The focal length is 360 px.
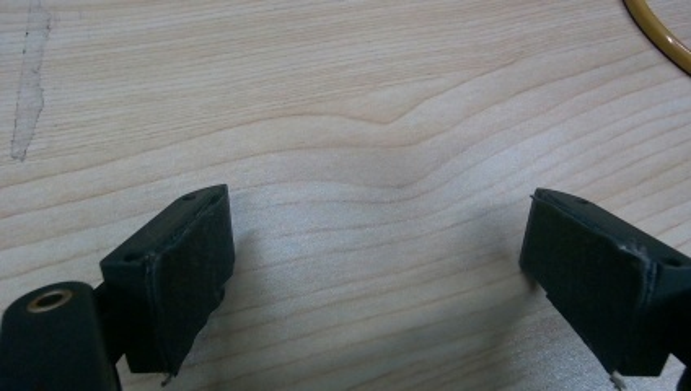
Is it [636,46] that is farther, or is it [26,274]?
[636,46]

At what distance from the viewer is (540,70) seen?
0.175 metres

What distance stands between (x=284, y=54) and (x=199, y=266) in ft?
0.401

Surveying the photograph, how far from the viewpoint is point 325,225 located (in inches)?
5.41

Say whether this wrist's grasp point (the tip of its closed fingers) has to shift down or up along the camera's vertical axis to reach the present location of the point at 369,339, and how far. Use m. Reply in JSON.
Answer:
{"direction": "down", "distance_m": 0.043}

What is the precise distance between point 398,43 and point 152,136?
4.81 inches

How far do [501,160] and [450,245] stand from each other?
4.7 cm

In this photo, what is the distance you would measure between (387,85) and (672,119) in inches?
5.44

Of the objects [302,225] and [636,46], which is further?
[636,46]

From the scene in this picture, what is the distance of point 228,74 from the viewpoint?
16.2 centimetres

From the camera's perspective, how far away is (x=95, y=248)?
12.8cm

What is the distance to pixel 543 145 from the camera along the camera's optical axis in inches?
6.23

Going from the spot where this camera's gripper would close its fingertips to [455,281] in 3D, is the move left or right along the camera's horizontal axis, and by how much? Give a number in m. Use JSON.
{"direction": "right", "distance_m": 0.031}

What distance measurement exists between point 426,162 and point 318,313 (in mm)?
76

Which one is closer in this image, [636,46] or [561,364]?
[561,364]

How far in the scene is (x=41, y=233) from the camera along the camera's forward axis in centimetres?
12.9

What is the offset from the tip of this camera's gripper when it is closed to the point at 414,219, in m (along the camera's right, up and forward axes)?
(0.018, -0.002, 0.027)

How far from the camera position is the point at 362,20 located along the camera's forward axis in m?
0.180

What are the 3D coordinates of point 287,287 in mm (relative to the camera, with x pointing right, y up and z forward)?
(-21, -33, 128)

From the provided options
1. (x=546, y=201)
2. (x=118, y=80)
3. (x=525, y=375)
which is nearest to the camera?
(x=546, y=201)

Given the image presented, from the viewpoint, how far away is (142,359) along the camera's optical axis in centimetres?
6.9

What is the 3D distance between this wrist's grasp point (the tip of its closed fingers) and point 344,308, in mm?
37

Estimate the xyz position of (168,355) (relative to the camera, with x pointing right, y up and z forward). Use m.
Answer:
(-0.035, -0.031, 0.069)

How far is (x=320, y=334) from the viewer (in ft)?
0.402

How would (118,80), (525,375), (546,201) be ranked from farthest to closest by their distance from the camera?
(118,80) > (525,375) > (546,201)

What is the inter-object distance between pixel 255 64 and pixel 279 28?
0.026 m

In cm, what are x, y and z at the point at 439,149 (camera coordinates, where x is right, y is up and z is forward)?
(4.1, 2.0, 15.4)
